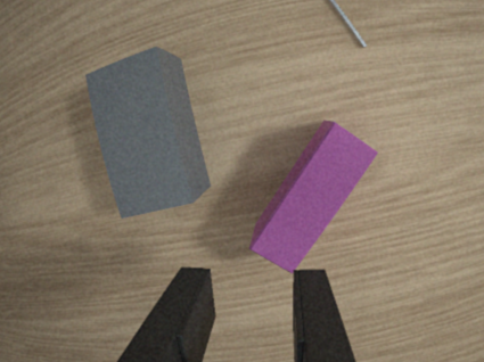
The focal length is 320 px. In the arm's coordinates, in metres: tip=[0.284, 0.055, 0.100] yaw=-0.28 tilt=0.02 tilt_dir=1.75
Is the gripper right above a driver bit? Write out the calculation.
Driver bit: at (336, 7)
Where the gripper would land: (263, 233)
Error right in the image: about 0.039 m
Error up in the image: about 0.119 m
Image right, in the arm's axes = (cos(yaw), sin(yaw)) = (cos(-0.28), sin(-0.28)) = (0.961, -0.276)
Image up, in the arm's axes = (-sin(yaw), cos(yaw)) = (0.276, 0.961)
Move = error right * image right + error up * image up = 0.039 * (0.961, -0.276) + 0.119 * (0.276, 0.961) = (0.070, 0.104) m
Goal = tip + move = (0.284, 0.055) + (0.070, 0.104) = (0.354, 0.159) m
Distance to move = sqrt(0.070^2 + 0.104^2) = 0.125 m
Lined up (within 0.02 m)? 0.125 >= 0.02, so no
